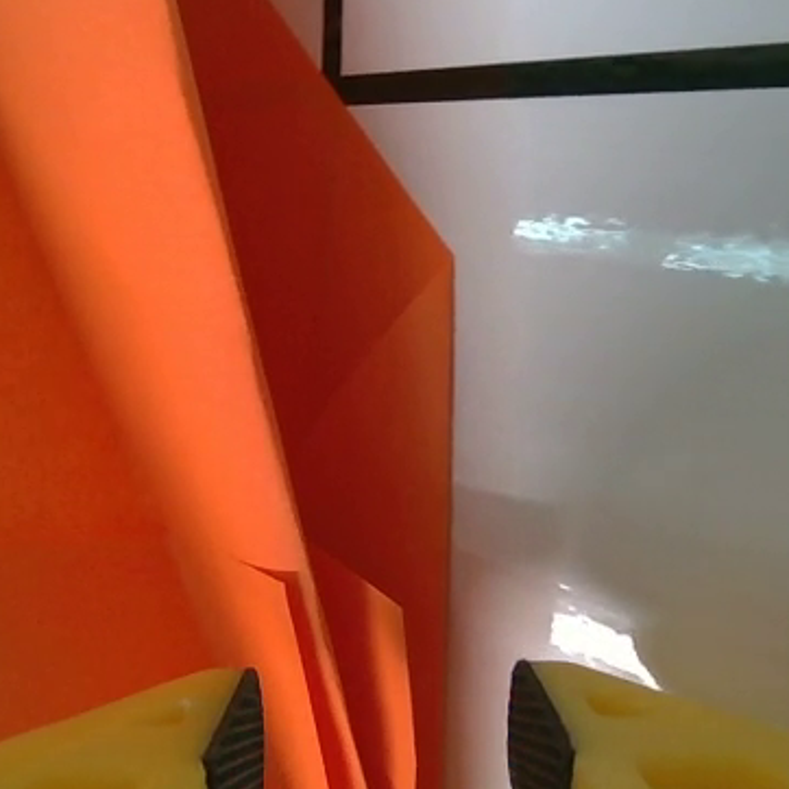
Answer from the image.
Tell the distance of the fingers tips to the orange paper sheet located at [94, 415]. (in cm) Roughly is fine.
8 centimeters.
